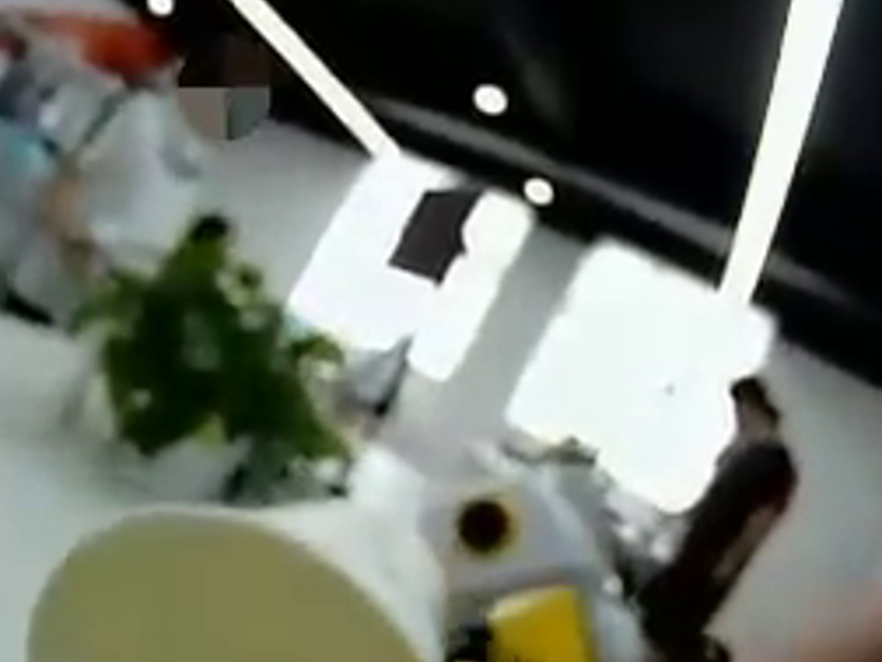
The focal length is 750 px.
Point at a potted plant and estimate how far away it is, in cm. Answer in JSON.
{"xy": [211, 383], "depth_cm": 83.3}
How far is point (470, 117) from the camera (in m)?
5.226
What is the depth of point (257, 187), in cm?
636.1
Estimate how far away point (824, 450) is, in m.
4.851
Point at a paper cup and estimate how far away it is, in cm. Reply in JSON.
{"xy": [180, 621], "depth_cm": 10.2}
